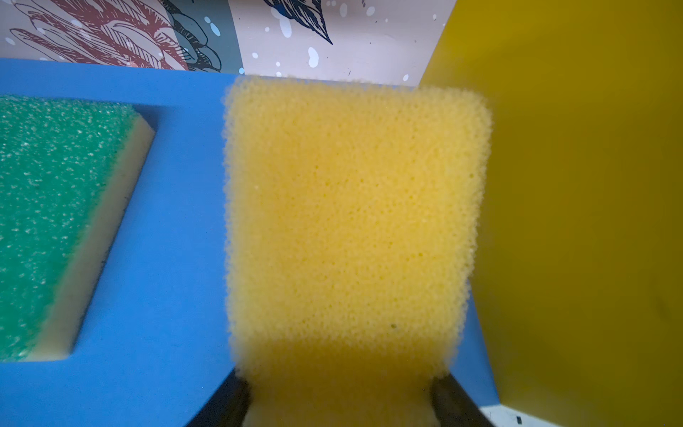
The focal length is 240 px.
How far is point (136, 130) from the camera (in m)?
0.134
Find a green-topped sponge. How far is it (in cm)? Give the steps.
Location: (55, 207)
Opposite edges: (77, 99), (77, 338)
Span in the image = 338 − 99 = 239 px
True span ≈ 11.2 cm
Distance = focal length × true span ÷ span in the image = 240 × 11.2 ÷ 239 = 11.2 cm
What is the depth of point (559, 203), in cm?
8.7
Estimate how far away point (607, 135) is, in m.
0.073
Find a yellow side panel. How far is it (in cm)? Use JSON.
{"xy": [591, 221], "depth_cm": 7.7}
